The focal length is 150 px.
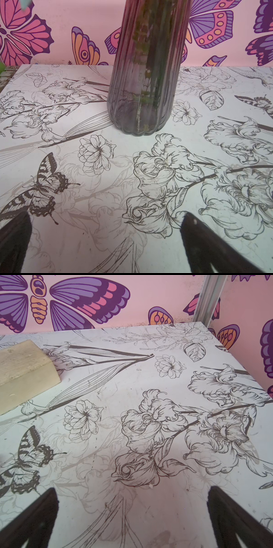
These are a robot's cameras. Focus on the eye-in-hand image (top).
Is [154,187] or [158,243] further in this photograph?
[154,187]

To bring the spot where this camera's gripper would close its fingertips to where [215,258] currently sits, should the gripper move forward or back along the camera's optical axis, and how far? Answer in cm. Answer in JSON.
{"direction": "back", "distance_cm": 1.9}

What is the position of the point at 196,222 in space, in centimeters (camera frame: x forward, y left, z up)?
(8.9, -3.0, -4.2)

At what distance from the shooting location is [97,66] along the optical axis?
1.213 feet

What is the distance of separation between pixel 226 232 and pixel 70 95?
297 millimetres

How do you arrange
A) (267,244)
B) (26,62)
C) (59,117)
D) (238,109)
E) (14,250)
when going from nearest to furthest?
(14,250) → (267,244) → (59,117) → (238,109) → (26,62)

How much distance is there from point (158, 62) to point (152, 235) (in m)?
0.170

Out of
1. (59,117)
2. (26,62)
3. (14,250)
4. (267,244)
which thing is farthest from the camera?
(26,62)

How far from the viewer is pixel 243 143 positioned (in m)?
0.270

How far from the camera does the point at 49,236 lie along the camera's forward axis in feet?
0.467

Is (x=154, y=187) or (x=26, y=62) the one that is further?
(x=26, y=62)

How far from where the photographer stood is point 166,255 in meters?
0.157

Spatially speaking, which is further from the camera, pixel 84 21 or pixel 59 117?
pixel 84 21

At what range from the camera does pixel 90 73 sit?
1.133 ft

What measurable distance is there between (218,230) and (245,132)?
6.70 inches

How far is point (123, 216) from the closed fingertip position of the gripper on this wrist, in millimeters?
83

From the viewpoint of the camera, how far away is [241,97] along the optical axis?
356 millimetres

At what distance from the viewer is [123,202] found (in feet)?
0.588

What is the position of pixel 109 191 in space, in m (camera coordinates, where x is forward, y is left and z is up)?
(0.184, 0.034, -0.062)

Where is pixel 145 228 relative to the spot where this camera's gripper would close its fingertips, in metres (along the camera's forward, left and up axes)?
(0.073, -0.027, -0.042)

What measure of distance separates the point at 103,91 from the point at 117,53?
0.133m

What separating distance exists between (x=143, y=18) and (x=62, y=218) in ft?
0.679

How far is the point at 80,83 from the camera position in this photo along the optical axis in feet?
1.034

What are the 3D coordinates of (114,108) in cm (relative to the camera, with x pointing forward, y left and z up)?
(21.8, 3.4, 3.9)

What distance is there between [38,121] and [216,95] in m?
0.347

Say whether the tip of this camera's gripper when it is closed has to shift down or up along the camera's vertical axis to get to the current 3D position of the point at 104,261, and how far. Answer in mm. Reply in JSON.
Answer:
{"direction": "down", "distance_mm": 61}

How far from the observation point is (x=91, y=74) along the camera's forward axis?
1.128 ft
